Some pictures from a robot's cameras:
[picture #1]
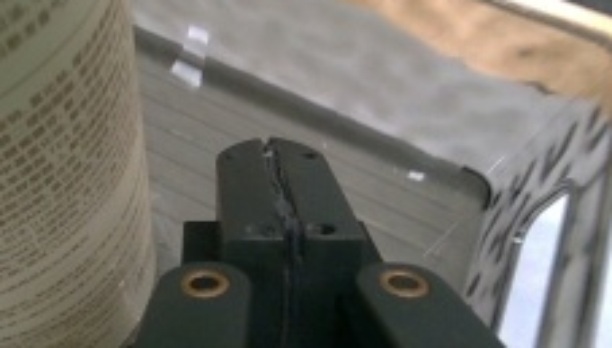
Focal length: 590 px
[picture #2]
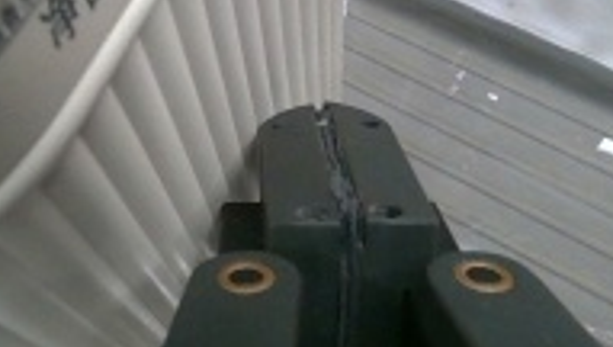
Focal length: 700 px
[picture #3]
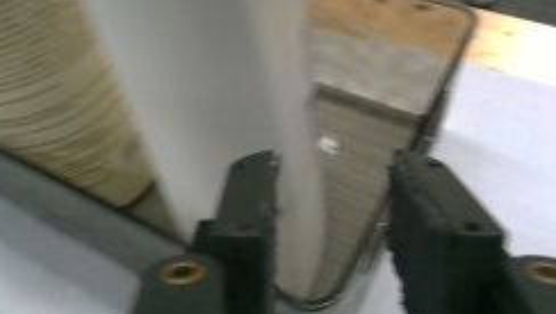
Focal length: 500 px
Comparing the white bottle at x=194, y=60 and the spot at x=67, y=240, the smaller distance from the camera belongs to the white bottle at x=194, y=60.
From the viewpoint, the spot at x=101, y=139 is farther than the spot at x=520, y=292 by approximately 14.8 cm.
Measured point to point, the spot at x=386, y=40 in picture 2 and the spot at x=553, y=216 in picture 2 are 6.3 cm apart.
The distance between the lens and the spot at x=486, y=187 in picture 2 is 17.5 cm.
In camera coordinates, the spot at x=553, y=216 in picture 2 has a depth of 17.3 cm.
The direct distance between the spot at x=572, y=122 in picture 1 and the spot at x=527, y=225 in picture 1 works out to 3.2 cm.
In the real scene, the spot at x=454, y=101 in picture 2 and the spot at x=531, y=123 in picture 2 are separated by 2.0 cm, point to point.
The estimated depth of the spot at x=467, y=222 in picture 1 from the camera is 22.0 cm.
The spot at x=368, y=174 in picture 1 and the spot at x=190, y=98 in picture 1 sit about 7.4 cm from each other.
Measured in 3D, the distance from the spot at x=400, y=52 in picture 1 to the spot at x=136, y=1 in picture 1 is 10.7 cm.
